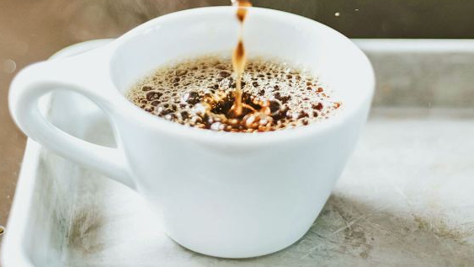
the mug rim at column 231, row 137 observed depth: 33.7 cm
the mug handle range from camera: 35.8 cm
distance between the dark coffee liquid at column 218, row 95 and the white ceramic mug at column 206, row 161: 6.4 cm
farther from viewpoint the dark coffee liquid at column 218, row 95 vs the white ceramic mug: The dark coffee liquid
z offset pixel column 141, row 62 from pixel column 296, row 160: 5.4 cm
